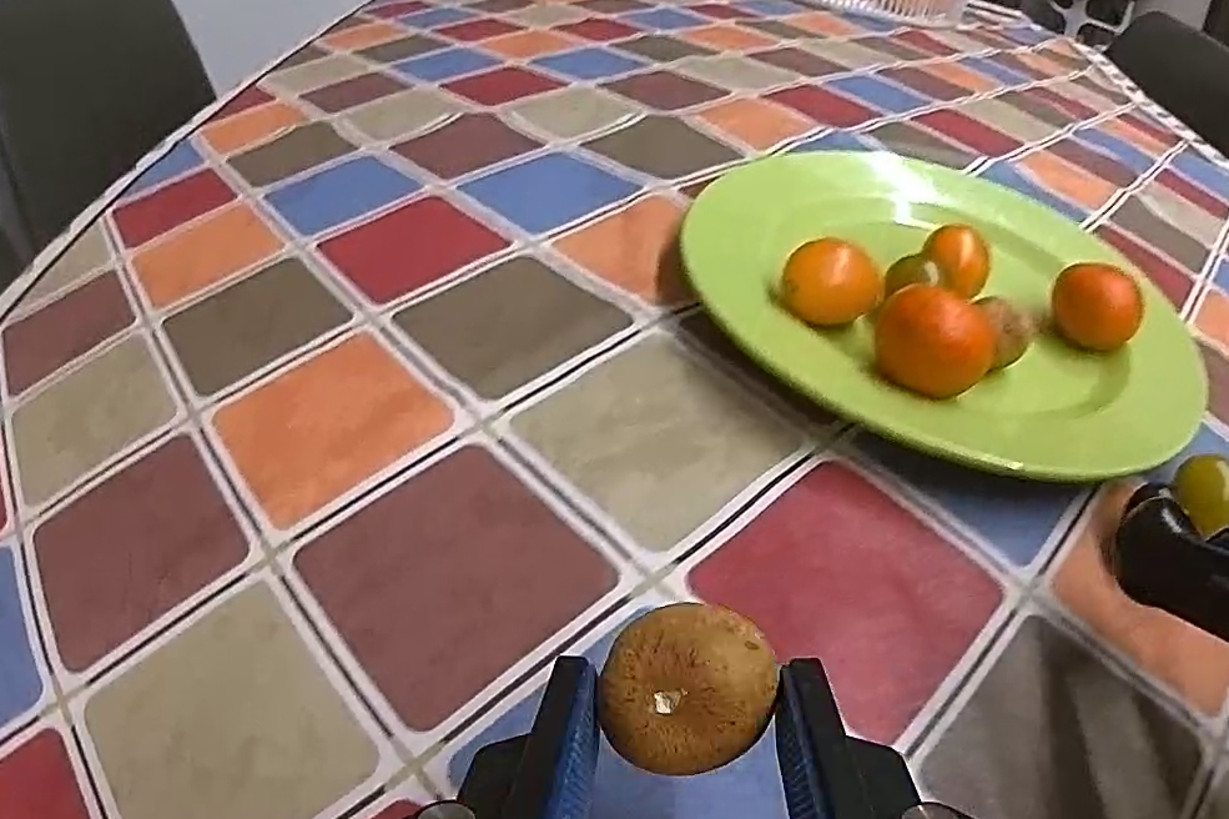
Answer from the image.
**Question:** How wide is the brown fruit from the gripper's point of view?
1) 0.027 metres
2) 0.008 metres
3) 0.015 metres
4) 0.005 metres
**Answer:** 1

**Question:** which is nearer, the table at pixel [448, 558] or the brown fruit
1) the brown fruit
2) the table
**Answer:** 1

